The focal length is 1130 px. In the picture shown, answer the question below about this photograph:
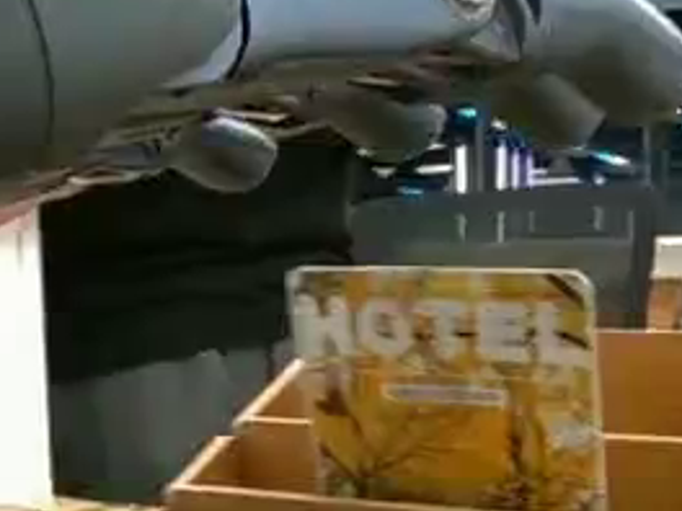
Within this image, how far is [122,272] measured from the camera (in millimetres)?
771

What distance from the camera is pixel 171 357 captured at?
77.0 centimetres

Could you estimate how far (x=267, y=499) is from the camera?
0.612 ft

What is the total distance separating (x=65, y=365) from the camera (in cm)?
77.1

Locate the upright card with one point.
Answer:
(445, 393)

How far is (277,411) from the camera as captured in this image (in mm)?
224
